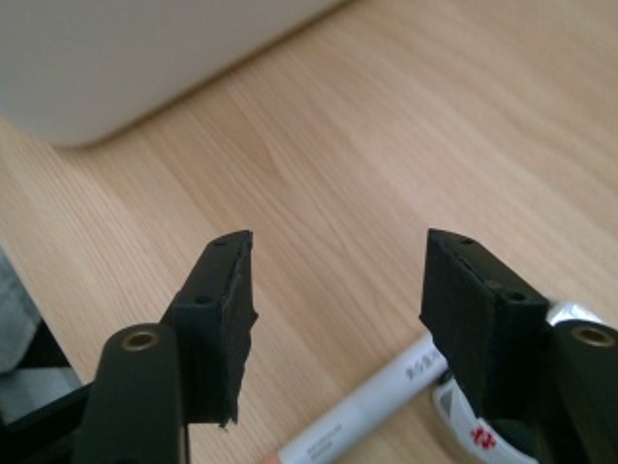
Input: How far off is the surface at (82, 161) from the marker located at (358, 410), in mm? Roughly is fine.
Output: 173mm
Input: How far off is the surface at (51, 310) from the surface at (228, 192), in mm? Roughly is fine.
Output: 95mm
Input: How far off is the surface at (33, 132) from the surface at (221, 348), in mm? Roughly is fine.
Output: 158mm
Input: How far off is the surface at (288, 337) from the surface at (367, 190), in mm? Roughly is fine.
Output: 76mm
